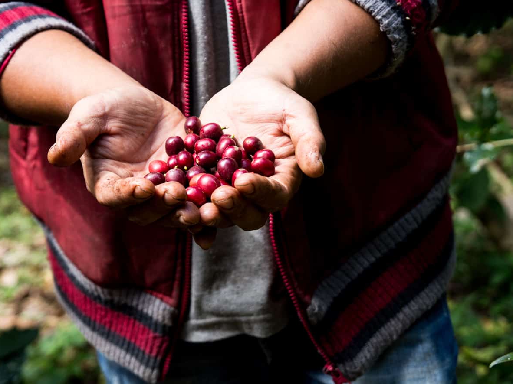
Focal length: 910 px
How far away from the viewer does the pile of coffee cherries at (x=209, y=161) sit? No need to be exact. 72 centimeters
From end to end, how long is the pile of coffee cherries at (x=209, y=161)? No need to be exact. 10 centimeters
